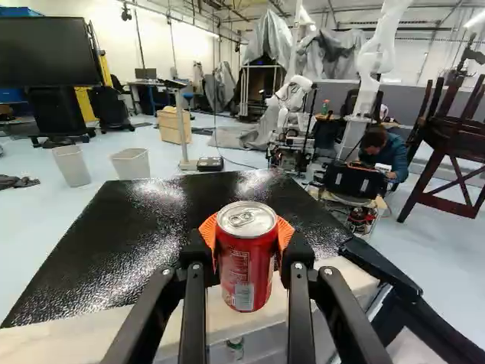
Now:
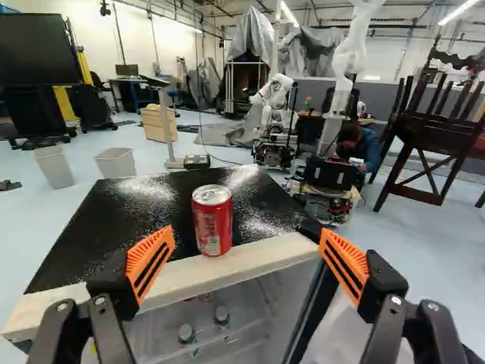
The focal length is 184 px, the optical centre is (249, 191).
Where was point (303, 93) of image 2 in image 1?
[321, 96]
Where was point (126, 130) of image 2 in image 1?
[143, 131]
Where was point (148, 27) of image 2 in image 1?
[167, 32]
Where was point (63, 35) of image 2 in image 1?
[86, 38]
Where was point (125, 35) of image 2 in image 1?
[144, 40]
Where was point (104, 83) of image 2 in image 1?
[124, 86]
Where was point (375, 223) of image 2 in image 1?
[400, 235]
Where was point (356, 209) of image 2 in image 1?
[380, 220]
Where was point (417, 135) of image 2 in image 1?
[449, 141]
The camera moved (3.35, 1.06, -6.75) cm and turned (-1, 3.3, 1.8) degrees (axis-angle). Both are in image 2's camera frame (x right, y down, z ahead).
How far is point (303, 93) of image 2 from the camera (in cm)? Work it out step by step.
Same point in image 1: (321, 96)
Lens distortion: small
Without the rotation = (321, 96) rotated by (1, -3.3, -1.8) degrees = (307, 92)
Shift in x = 307 - 303 = 4 px, too small to triangulate
Depth by eye ~ 316.0 cm
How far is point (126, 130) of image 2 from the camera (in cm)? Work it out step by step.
Same point in image 1: (143, 131)
Lens distortion: small
Without the rotation = (143, 131) rotated by (1, -3.3, -1.8) degrees = (126, 129)
Shift in y = 129 - 130 = -1 px, too small to triangulate
Depth by eye ~ 407.9 cm
